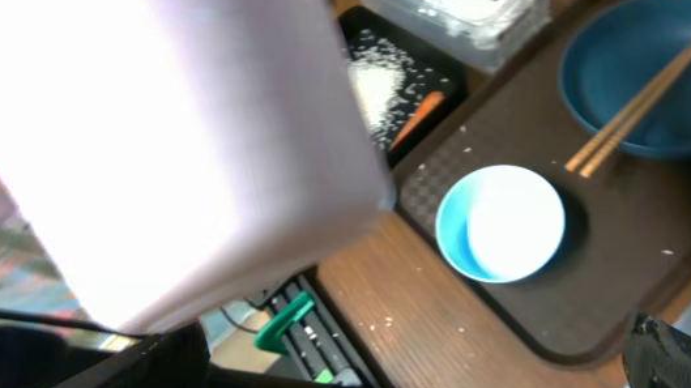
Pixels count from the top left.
Pushing the light blue bowl at (500, 221) from its left side in the image, would it travel toward the middle or the edge of the photo?
The edge.

If the camera pans right, does the light blue bowl at (500, 221) leave the frame earlier or later than whatever is at the centre right now?
Later.

